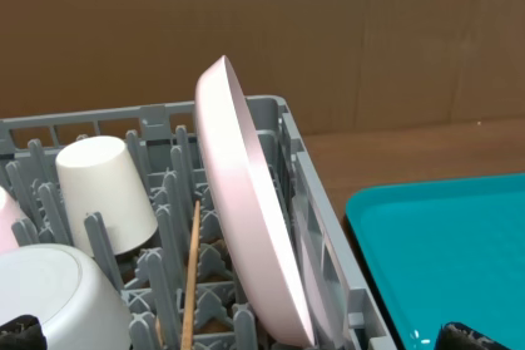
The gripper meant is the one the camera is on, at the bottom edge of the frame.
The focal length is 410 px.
Which one's closer to my fingers, the teal serving tray seen at x=504, y=254 or the chopstick seen at x=186, y=348?
Options: the chopstick | the teal serving tray
-> the chopstick
By how much should the gripper move forward to bring its tips level with the pale pink plate seen at x=238, y=178?
Options: 1 cm | 9 cm | 2 cm | 5 cm
-> 9 cm
